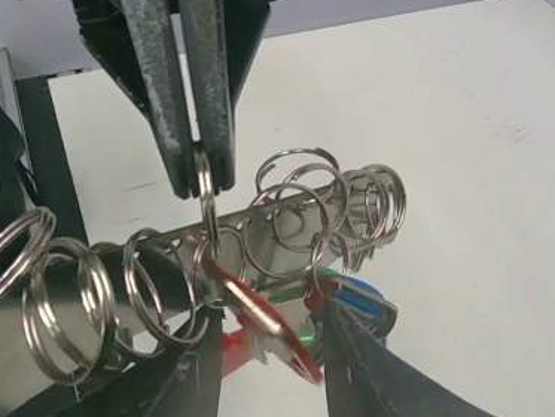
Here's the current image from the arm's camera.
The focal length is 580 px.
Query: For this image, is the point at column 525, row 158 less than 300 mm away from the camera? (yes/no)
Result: No.
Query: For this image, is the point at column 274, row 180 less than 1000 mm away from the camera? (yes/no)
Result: Yes.
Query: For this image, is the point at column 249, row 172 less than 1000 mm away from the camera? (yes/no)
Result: Yes.
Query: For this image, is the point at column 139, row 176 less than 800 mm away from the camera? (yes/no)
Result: Yes.
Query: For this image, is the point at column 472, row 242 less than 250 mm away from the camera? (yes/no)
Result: No.
